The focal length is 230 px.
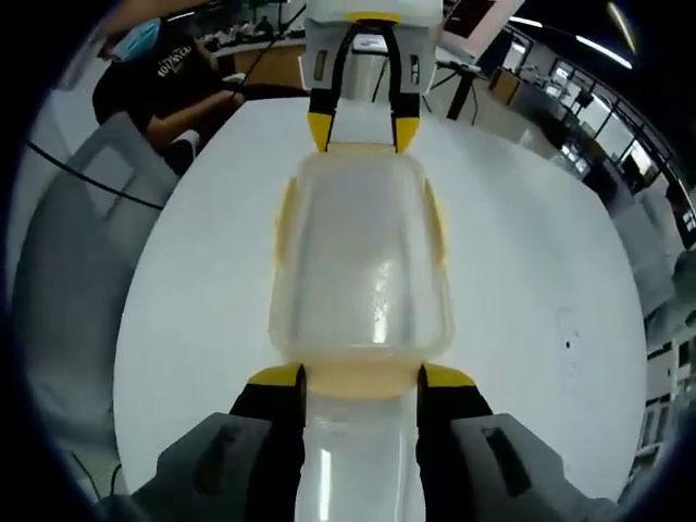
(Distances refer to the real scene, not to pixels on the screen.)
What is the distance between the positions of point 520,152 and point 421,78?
1.630 feet

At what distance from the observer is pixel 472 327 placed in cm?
21.1

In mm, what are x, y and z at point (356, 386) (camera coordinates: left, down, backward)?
(0, 66, -112)

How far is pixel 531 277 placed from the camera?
24.9cm

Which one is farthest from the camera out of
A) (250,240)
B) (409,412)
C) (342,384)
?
(250,240)

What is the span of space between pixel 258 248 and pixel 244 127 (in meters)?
0.28

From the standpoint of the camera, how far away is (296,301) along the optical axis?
18.1cm

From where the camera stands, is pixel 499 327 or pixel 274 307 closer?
pixel 274 307

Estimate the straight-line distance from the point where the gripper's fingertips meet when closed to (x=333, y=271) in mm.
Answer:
88

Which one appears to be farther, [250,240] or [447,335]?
[250,240]

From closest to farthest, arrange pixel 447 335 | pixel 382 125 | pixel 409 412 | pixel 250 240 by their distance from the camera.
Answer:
1. pixel 409 412
2. pixel 447 335
3. pixel 250 240
4. pixel 382 125

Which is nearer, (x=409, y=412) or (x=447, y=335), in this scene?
(x=409, y=412)

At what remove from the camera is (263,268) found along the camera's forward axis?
218 millimetres

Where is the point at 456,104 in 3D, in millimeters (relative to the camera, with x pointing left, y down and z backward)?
(-306, -493, -535)

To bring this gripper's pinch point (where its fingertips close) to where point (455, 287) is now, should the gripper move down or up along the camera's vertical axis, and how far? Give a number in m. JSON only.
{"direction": "up", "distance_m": 0.031}

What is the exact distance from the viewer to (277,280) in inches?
7.83

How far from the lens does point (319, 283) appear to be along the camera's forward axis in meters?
0.19

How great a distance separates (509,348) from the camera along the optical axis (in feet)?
0.67

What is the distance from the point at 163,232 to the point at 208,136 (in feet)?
1.79

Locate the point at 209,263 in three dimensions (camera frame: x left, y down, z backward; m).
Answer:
(0.159, -0.001, -0.212)

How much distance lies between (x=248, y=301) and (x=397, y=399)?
0.16 m

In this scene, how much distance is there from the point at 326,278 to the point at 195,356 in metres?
0.15

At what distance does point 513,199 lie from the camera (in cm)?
31.9

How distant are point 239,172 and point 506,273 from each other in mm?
382

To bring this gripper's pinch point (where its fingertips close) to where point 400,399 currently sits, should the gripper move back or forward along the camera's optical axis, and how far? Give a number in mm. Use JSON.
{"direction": "forward", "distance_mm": 47}

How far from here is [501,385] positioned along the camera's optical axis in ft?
0.60

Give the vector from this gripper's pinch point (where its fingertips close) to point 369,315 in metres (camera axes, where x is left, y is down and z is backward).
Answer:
(0.001, -0.015, -0.051)
